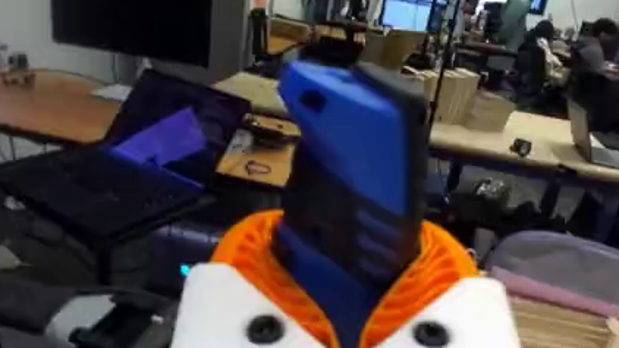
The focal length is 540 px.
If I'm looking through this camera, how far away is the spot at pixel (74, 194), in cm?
96.5cm

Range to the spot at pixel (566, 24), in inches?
219.6in

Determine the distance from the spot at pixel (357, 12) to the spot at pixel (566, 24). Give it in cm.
308.3cm

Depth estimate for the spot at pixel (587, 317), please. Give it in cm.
80.0cm

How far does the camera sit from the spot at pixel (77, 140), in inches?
54.2in

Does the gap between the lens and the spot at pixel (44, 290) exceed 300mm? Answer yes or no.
yes

